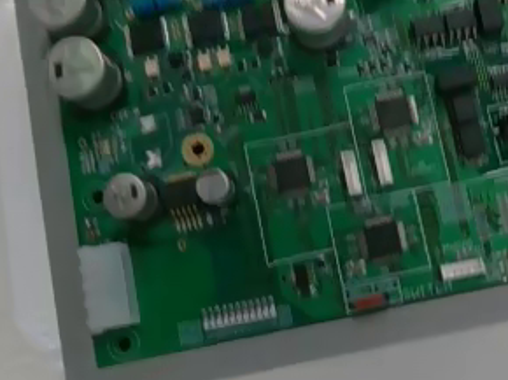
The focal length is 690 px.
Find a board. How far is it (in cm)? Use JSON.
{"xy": [361, 170], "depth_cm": 20.4}
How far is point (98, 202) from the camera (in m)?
0.21
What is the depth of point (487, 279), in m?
0.20
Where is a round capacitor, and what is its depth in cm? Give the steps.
Location: (76, 69)
Endpoints: (53, 46), (109, 102)
Apparent size = sqrt((109 - 53)^2 + (102 - 46)^2) = 79 px
Actual size: about 2.2 cm
Distance from the camera = focal length * actual size / apparent size = 690 * 2.2 / 79 = 19.2 cm
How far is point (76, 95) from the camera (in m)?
0.20
